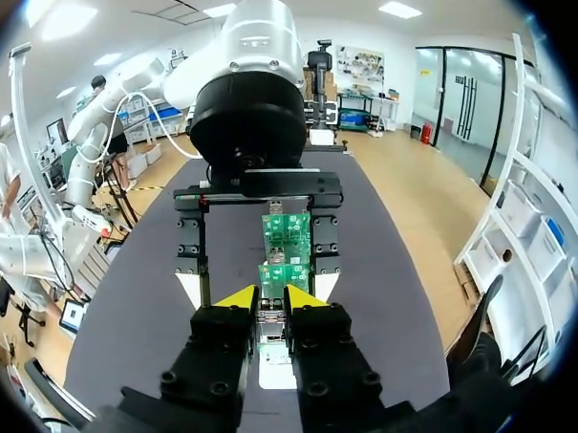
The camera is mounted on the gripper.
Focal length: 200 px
Looking through the camera, the surface at (139, 148) is about 299cm away.
The surface at (352, 121) is at a depth of 346cm.
The camera is separated from the surface at (375, 83) by 319cm.
The estimated distance from the surface at (375, 229) to the surface at (125, 117) is 483cm.
